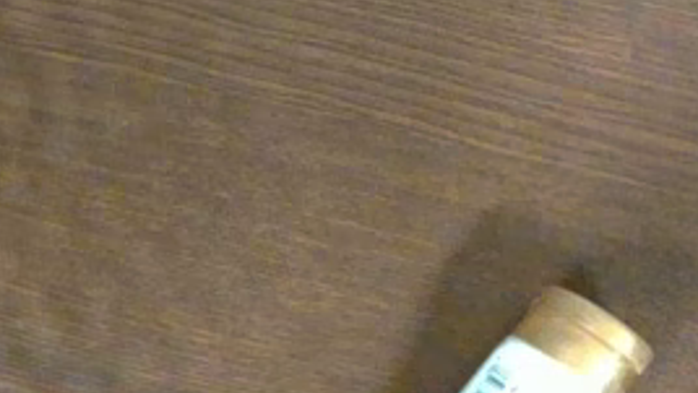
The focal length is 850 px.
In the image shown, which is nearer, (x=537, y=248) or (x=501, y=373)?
(x=501, y=373)

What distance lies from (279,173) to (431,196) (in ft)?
0.213

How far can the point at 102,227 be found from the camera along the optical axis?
35.9 cm

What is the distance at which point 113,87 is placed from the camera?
0.367 metres

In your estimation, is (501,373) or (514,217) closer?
(501,373)

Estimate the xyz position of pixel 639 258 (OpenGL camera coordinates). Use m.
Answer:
(0.120, -0.027, -0.360)

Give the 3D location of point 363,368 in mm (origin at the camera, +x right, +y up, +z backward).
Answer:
(5, -72, -352)

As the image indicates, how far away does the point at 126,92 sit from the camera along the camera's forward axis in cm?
36.7

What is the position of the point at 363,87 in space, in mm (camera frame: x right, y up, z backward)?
(5, 46, -369)

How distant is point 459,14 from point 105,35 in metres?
0.154

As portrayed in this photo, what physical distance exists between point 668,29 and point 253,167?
0.185 metres

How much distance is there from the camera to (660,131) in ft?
1.206

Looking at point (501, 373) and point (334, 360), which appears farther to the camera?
point (334, 360)

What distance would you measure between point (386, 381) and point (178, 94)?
152 millimetres

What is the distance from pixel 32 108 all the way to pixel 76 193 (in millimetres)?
43

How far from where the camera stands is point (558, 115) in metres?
0.368

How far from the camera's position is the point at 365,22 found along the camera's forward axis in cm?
37.3

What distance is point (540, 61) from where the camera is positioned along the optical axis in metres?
0.371

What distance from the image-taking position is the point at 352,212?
361mm

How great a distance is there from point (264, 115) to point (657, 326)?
187mm

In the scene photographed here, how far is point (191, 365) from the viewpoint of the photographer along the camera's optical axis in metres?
0.351
